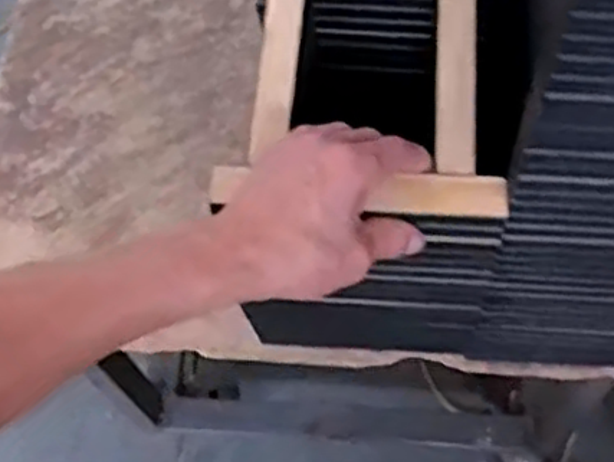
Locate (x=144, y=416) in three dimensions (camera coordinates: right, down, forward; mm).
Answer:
(-246, 282, 1375)

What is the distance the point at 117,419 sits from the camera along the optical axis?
1.476 m

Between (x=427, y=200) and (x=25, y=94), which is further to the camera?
(x=25, y=94)

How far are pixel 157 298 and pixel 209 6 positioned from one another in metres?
0.631

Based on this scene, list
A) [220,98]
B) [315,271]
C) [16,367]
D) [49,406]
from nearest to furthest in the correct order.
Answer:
[16,367] → [315,271] → [220,98] → [49,406]

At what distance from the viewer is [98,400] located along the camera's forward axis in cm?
146.2

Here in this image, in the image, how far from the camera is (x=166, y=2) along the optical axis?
1021 millimetres

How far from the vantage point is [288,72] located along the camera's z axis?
59.0 centimetres

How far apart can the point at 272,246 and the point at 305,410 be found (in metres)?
0.995

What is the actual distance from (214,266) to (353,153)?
0.102m

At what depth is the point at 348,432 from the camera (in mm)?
1437

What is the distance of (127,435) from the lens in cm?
148.5

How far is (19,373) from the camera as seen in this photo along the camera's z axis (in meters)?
0.423

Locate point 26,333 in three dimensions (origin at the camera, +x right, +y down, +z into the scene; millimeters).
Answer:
(-129, 47, 422)

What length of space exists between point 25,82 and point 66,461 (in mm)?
725

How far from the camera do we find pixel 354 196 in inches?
19.50

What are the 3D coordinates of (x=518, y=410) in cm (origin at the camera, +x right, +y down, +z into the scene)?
(33.0, 28.0, 138.2)

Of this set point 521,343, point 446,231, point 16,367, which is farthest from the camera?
point 521,343

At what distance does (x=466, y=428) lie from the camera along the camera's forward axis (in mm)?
1442

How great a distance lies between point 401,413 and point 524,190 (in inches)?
39.22

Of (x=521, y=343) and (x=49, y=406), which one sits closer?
(x=521, y=343)

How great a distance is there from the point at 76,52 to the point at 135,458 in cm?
76.5

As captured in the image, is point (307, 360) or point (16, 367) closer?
point (16, 367)
